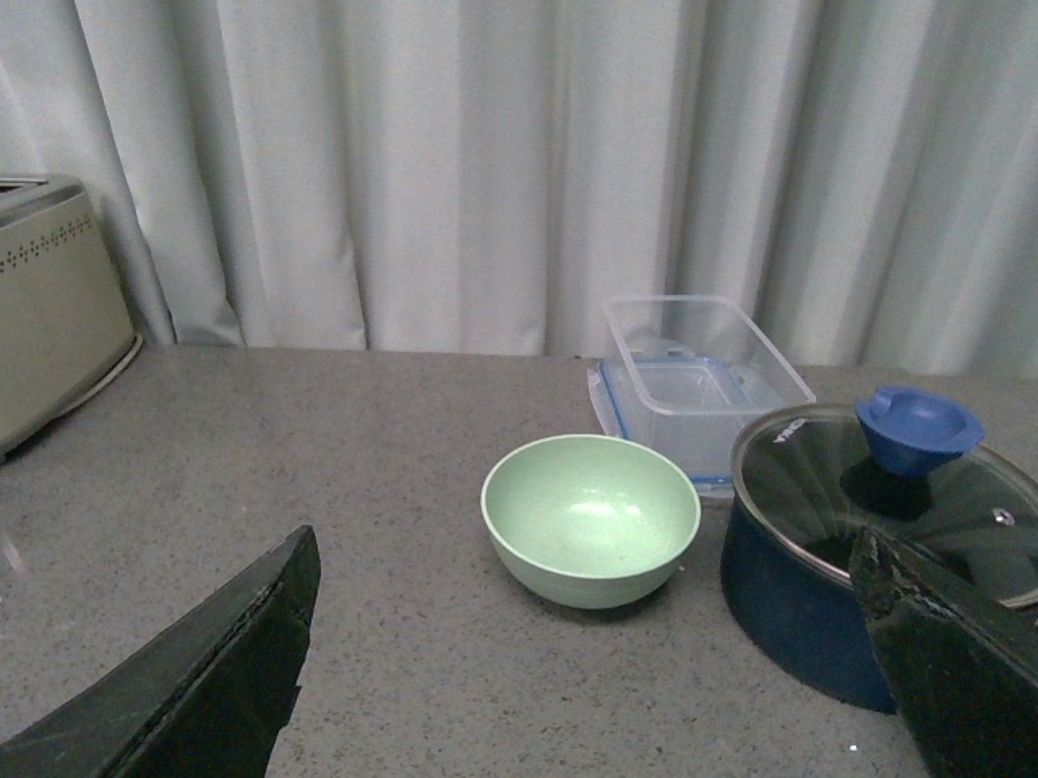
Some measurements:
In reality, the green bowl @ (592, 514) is 0.129 m wide.
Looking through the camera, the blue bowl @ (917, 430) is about 0.331 m away.
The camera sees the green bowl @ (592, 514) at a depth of 0.454 m.
